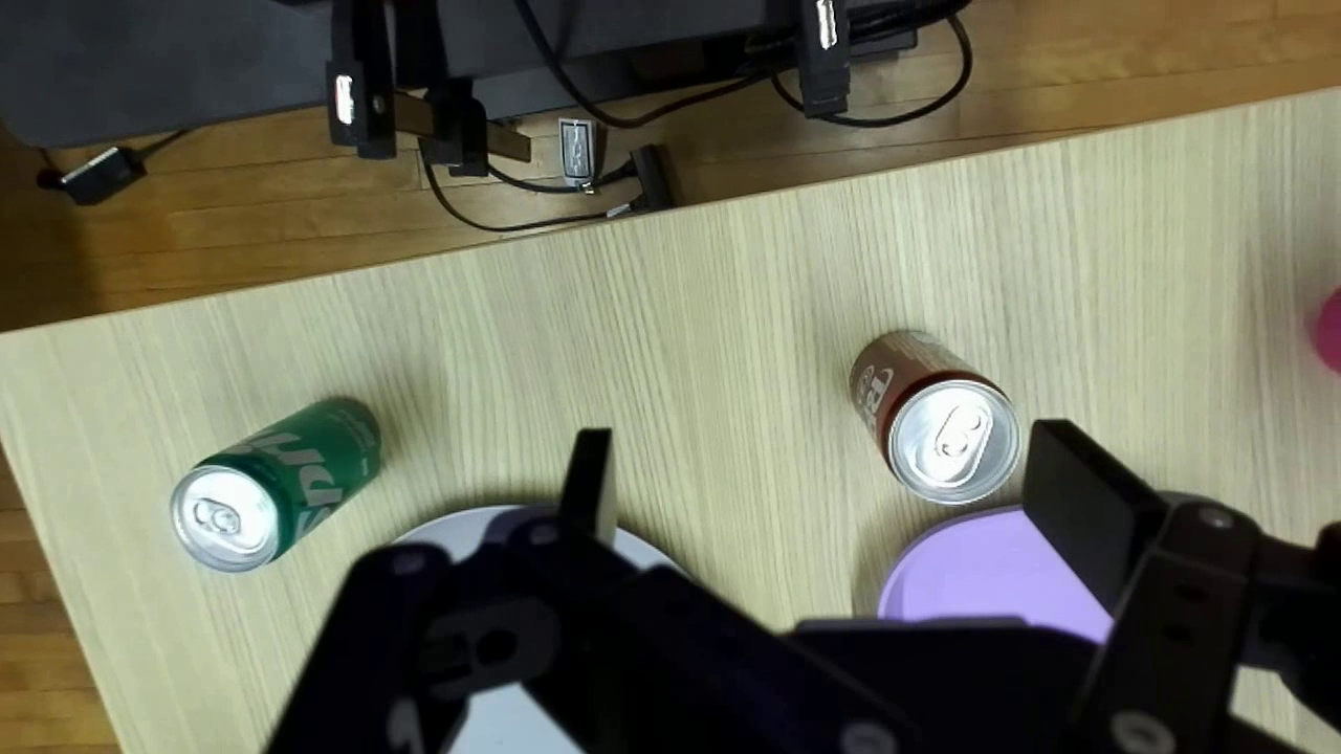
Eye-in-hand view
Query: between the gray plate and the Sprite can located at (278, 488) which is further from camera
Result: The gray plate.
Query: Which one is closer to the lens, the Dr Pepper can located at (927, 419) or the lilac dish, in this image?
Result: The Dr Pepper can.
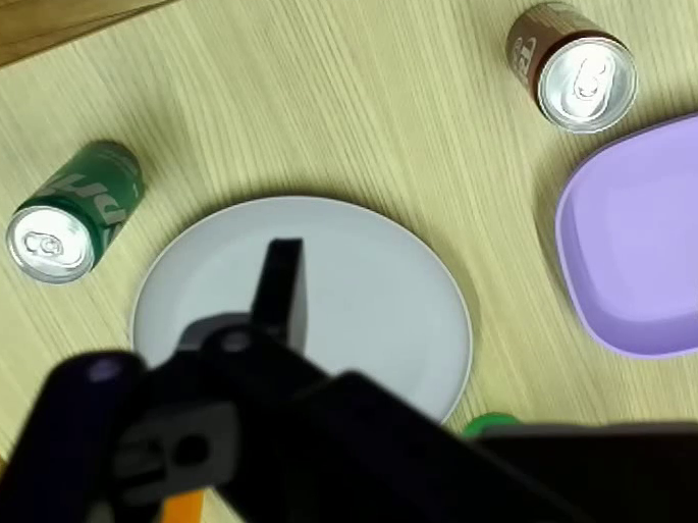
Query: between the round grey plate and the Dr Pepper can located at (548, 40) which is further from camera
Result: The round grey plate.
